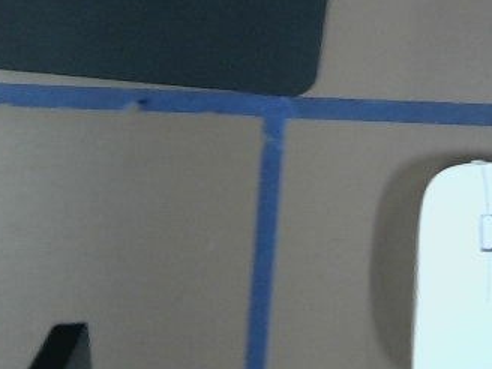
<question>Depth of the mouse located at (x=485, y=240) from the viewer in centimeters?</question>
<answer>29.6</answer>
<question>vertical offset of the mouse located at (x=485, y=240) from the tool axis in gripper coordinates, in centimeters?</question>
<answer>2.4 down</answer>
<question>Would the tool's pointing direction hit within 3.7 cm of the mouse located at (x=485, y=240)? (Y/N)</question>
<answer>N</answer>
